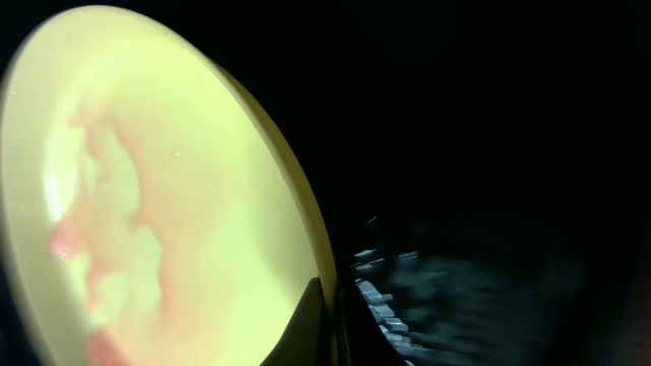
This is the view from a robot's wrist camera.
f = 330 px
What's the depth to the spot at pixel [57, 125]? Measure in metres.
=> ~0.152 m.
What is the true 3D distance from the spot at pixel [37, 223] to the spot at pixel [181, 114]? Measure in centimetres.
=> ~10.7 cm.
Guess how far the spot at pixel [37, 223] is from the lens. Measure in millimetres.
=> ~164 mm.
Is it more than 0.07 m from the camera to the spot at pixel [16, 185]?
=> Yes.
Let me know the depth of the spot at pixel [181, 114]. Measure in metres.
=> ~0.127 m.
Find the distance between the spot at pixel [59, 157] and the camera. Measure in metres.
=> ~0.158 m.
